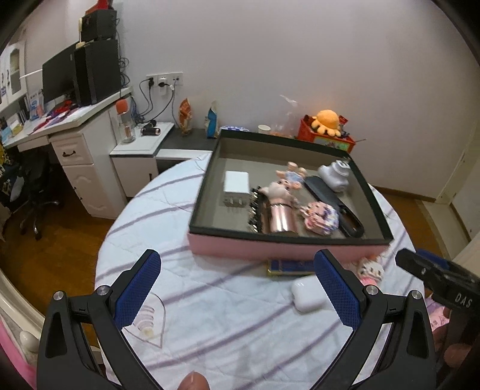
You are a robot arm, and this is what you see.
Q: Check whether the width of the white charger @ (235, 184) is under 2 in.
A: yes
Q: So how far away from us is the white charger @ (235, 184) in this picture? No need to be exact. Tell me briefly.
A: Measured from the camera, the white charger @ (235, 184) is 11 in away.
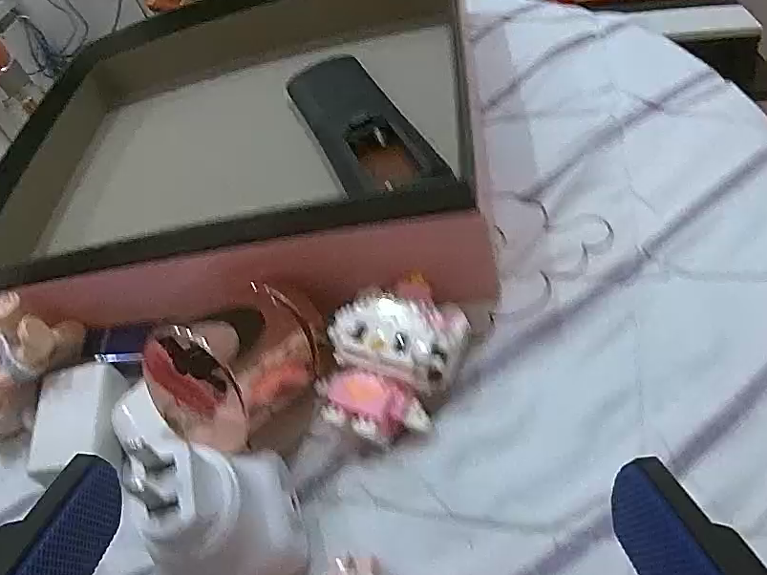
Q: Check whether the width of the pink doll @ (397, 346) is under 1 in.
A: no
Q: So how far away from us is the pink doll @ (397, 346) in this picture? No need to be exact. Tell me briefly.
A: Measured from the camera, the pink doll @ (397, 346) is 8 in away.
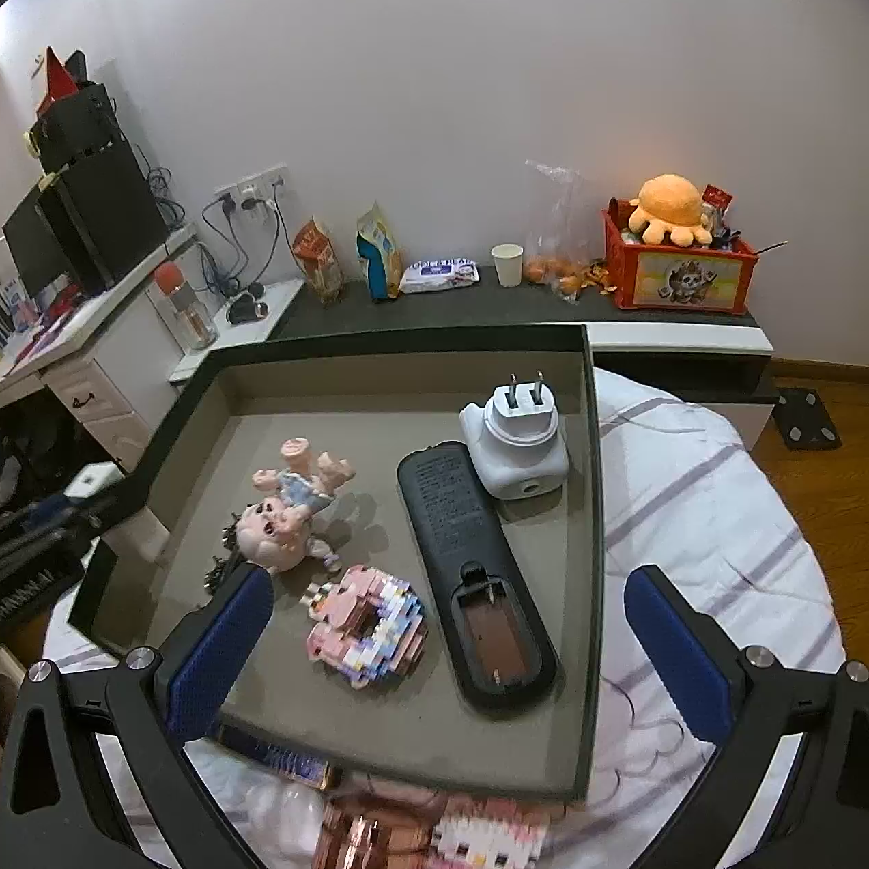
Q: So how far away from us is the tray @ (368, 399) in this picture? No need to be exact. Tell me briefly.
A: Measured from the camera, the tray @ (368, 399) is 12 in away.
